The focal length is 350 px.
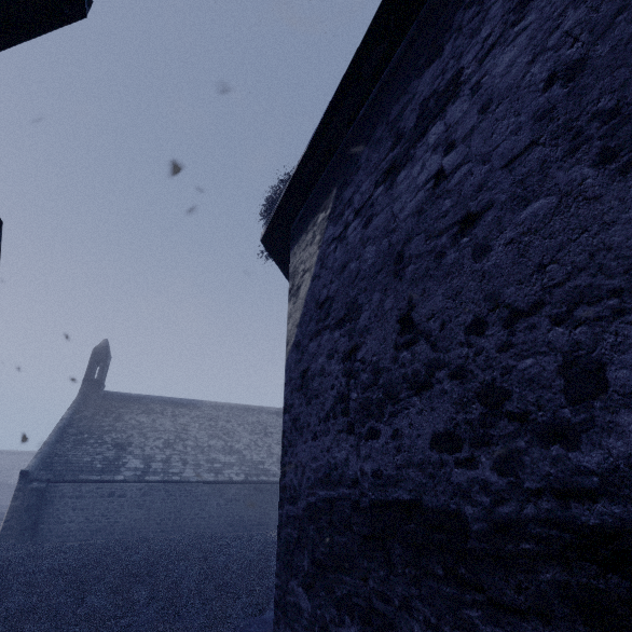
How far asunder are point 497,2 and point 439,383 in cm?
310

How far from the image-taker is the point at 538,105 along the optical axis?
7.47 ft

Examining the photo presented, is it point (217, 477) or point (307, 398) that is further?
point (217, 477)

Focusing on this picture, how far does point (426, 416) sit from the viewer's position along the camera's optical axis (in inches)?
104

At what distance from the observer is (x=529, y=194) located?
222 centimetres

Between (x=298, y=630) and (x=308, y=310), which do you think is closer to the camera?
(x=298, y=630)

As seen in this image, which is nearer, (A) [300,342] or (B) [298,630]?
(B) [298,630]

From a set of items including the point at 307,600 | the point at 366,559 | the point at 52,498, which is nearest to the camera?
the point at 366,559

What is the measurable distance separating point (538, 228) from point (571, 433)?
1.20 meters

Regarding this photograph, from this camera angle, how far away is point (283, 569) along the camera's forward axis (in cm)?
437

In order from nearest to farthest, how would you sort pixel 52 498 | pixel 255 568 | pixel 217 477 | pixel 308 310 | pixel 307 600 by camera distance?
1. pixel 307 600
2. pixel 308 310
3. pixel 255 568
4. pixel 52 498
5. pixel 217 477

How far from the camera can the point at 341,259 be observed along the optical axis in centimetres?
460

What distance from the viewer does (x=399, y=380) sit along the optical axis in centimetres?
300

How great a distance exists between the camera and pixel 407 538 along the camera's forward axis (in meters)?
2.60

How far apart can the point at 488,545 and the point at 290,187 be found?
5336 mm

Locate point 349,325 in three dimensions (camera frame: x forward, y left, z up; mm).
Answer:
(4020, -400, -107)

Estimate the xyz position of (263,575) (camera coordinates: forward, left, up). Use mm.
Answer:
(9800, 1481, -7394)

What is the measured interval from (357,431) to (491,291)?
189 centimetres

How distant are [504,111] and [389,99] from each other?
2091 millimetres

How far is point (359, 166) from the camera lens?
4.64m

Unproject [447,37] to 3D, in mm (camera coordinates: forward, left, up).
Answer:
(3360, -1276, 2707)

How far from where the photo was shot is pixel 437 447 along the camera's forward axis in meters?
2.50

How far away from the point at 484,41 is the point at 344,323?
2882 millimetres
